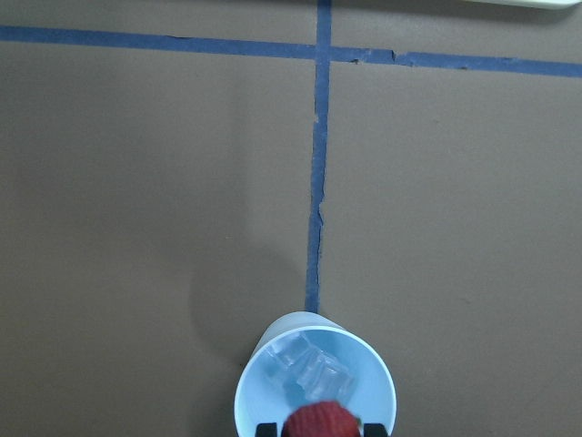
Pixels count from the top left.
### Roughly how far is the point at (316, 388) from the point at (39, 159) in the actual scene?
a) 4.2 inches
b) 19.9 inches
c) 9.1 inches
c

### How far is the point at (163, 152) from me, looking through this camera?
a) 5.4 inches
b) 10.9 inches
b

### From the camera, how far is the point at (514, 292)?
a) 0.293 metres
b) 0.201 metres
a

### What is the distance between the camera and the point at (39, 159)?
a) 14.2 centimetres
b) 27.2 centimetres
b

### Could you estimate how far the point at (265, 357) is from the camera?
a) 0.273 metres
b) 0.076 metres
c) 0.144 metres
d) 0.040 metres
a

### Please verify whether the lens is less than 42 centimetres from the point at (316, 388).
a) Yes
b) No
a

